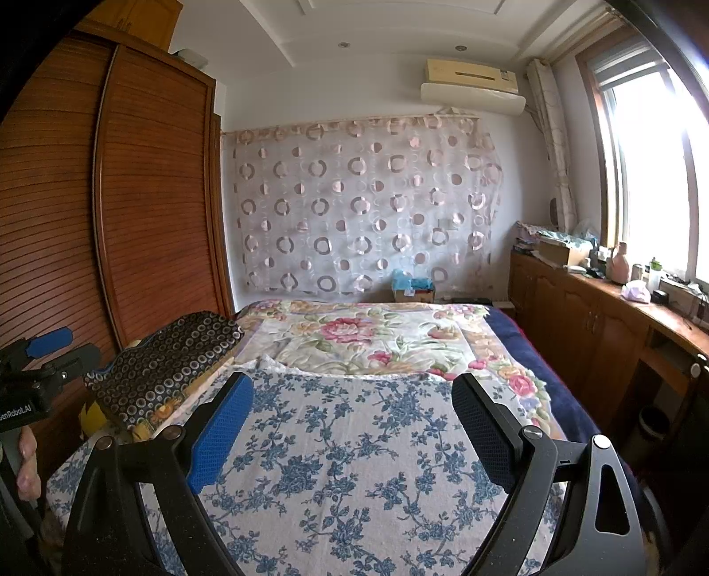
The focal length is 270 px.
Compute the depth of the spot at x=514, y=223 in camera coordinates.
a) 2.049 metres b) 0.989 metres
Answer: a
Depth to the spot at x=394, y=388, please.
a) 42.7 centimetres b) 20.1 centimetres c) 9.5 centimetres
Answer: a
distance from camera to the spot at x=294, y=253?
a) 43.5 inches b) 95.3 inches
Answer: b
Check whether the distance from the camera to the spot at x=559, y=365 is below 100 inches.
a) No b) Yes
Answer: b
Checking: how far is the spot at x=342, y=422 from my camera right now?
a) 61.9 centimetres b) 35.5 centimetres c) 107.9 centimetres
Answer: b
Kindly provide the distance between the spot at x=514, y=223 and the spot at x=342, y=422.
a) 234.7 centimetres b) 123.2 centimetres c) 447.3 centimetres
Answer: a
